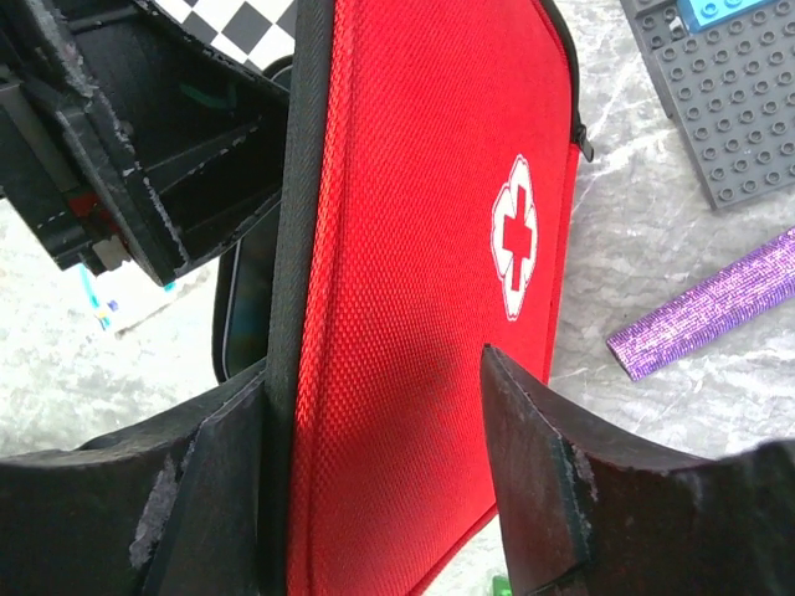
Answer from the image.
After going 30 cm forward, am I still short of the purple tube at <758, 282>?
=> nope
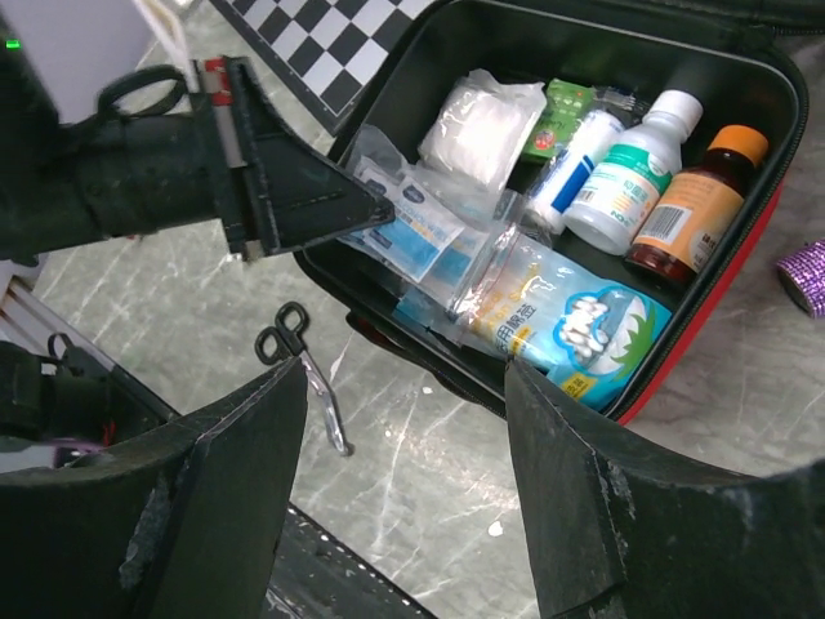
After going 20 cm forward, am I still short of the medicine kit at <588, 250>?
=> nope
